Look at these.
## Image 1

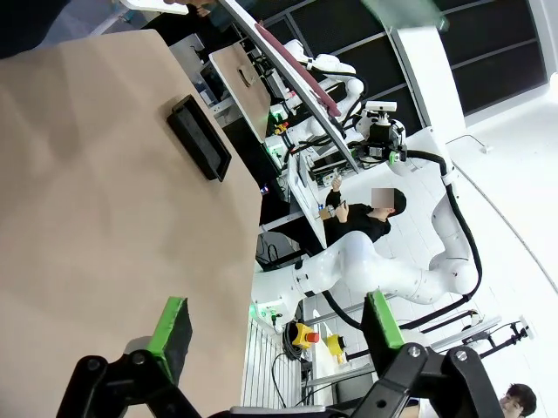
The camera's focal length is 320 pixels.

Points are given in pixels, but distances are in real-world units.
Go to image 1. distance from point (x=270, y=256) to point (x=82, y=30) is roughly 102.5 in
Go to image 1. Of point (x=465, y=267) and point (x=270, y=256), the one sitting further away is point (x=270, y=256).
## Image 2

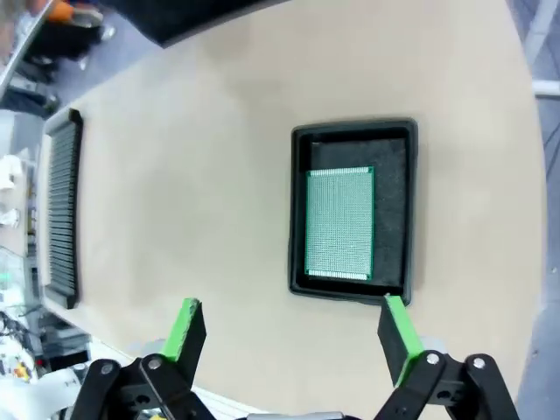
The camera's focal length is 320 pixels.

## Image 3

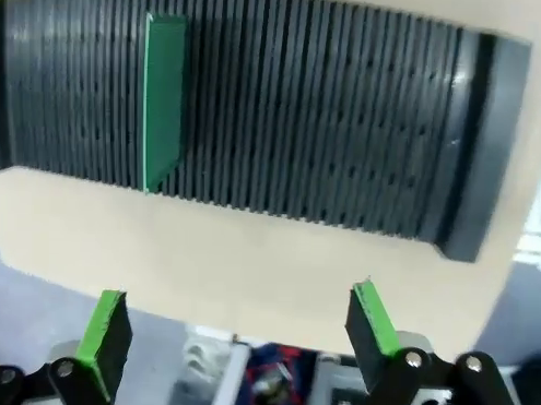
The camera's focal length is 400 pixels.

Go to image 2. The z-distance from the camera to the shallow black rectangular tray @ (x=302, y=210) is 14.0 in.
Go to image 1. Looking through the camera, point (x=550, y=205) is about 107.2 in away.
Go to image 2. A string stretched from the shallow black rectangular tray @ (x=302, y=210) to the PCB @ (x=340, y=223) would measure 1.8 in.
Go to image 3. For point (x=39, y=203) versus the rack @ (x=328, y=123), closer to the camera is the rack @ (x=328, y=123).
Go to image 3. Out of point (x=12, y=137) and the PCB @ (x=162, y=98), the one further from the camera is point (x=12, y=137).
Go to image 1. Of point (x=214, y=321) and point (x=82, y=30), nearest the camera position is point (x=214, y=321).
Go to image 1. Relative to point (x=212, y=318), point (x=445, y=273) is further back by 14.3 in.
